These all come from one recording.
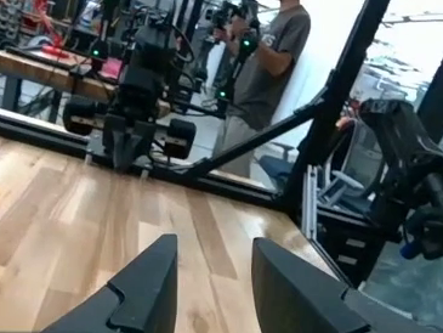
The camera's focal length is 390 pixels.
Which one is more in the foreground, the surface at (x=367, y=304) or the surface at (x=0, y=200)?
surface at (x=367, y=304)

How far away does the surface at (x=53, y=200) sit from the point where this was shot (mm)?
478

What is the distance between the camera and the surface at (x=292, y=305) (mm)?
74

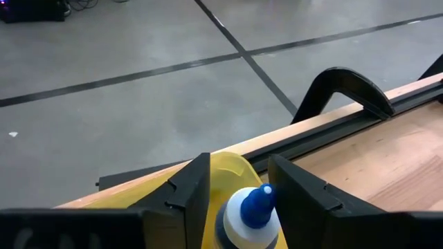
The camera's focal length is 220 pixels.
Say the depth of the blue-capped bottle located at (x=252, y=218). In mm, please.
90

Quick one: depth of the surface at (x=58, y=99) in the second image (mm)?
1380

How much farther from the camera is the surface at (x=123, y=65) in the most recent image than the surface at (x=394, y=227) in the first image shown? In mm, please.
683

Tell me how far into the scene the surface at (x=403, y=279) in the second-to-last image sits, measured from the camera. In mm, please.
2549

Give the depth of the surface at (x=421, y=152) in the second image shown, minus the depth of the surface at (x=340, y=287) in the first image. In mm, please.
190

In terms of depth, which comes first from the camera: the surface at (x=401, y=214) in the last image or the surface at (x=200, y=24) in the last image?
surface at (x=401, y=214) in the last image

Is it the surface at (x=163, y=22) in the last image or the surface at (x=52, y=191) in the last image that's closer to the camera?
surface at (x=52, y=191) in the last image

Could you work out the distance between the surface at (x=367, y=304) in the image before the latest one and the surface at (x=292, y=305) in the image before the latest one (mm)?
13

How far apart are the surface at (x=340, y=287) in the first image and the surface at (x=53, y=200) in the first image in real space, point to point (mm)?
467

